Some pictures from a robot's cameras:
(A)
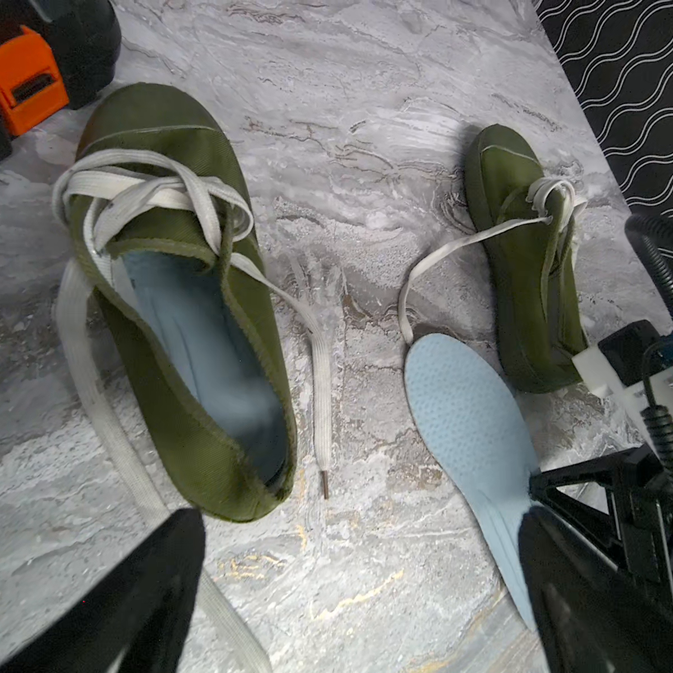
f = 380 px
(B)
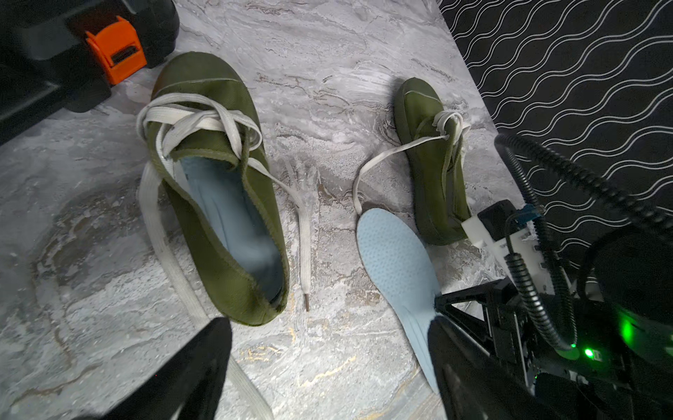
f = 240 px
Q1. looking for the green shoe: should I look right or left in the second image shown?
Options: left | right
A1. left

